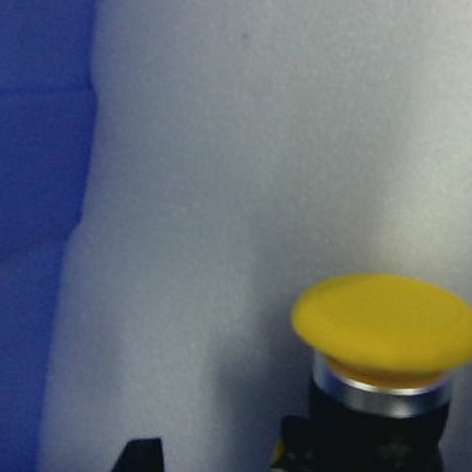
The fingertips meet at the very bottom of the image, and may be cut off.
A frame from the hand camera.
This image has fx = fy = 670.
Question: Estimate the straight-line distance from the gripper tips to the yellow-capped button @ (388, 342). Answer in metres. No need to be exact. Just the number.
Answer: 0.05

